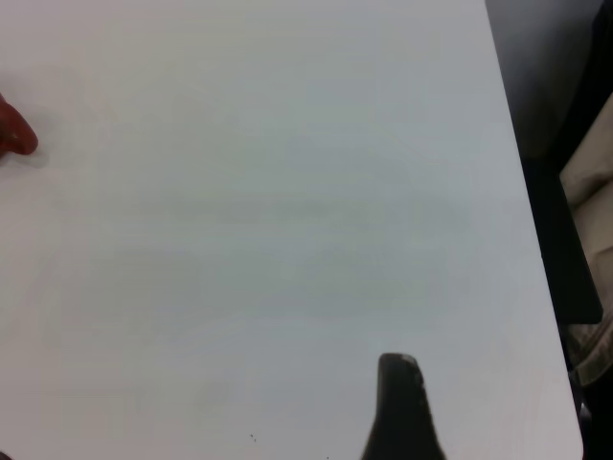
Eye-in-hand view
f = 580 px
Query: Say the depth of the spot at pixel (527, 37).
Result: Estimated at 41.1 inches.
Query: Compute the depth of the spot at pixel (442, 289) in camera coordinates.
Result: Roughly 20.1 inches.
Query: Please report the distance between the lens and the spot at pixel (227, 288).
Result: It's about 19.9 inches away.
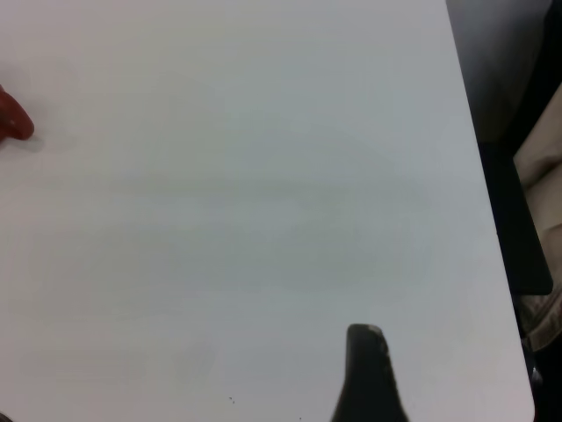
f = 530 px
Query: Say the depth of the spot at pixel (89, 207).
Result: Estimated at 20.8 inches.
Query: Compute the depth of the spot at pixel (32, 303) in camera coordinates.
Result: Roughly 18.9 inches.
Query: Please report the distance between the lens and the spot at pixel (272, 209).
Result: It's about 21.0 inches away.
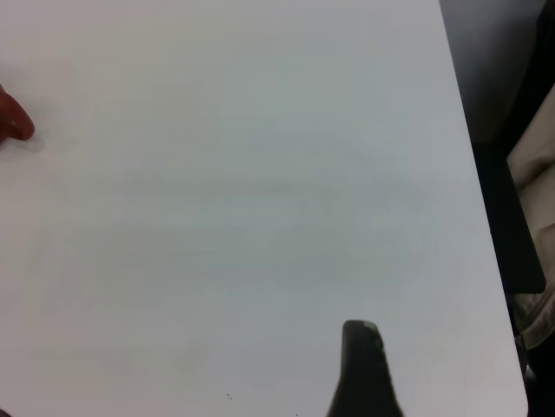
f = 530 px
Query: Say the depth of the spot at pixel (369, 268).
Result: Estimated at 19.9 inches.
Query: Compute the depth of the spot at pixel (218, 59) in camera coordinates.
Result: Roughly 24.8 inches.
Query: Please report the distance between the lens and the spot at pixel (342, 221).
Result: It's about 20.8 inches away.
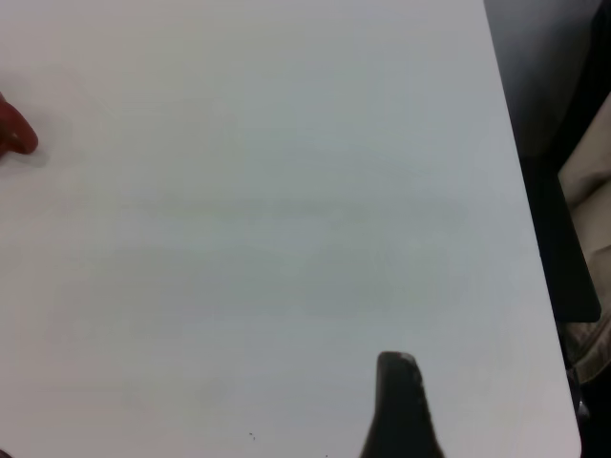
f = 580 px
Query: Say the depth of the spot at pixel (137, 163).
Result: Estimated at 22.2 inches.
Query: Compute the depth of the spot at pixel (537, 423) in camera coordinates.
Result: Roughly 18.0 inches.
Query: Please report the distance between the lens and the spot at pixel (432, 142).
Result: It's about 23.1 inches away.
